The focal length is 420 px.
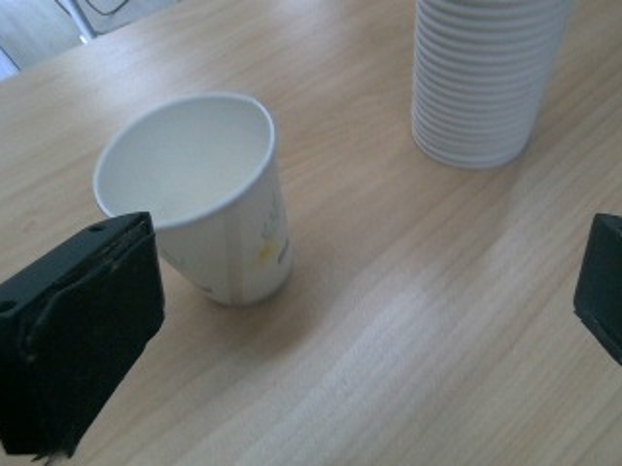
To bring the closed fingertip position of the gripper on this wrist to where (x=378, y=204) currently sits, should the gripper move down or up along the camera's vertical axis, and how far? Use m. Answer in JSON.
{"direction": "up", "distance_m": 0.024}

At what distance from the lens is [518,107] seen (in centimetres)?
21.1

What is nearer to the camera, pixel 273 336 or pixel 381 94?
pixel 273 336

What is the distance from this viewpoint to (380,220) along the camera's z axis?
231mm

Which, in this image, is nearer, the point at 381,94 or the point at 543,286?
the point at 543,286

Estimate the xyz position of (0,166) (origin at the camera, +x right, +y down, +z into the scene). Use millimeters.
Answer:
(-217, -47, 312)

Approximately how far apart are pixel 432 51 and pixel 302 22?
20.8cm

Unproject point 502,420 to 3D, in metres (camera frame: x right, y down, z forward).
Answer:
(0.076, 0.075, 0.162)

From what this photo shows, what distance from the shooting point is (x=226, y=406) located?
185 mm

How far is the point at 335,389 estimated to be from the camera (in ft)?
0.594

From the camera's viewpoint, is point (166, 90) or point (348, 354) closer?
point (348, 354)

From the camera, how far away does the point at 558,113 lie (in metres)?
0.258

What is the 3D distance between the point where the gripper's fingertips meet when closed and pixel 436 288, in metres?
0.100

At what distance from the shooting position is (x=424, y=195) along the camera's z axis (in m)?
0.236

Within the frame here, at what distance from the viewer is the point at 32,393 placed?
6.1cm

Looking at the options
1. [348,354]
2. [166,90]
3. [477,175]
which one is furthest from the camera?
[166,90]

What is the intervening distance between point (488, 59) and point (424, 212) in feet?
0.271

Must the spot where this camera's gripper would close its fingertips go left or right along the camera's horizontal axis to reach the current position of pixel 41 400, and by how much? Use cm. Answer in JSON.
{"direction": "left", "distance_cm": 5.6}

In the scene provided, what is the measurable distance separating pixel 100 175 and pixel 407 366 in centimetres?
14.8

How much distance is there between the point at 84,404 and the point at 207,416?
0.412ft

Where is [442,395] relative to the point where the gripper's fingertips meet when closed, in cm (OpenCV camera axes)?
(3.7, 6.0, 5.9)

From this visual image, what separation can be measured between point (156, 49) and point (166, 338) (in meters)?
0.283

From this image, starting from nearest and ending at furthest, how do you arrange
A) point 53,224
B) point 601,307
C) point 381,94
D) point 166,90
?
point 601,307
point 53,224
point 381,94
point 166,90

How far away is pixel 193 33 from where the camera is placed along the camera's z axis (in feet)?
1.276

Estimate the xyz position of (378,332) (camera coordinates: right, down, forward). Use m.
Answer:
(0.031, 0.046, 0.193)

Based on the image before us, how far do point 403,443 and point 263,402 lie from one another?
0.061m

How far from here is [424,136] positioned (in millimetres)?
247
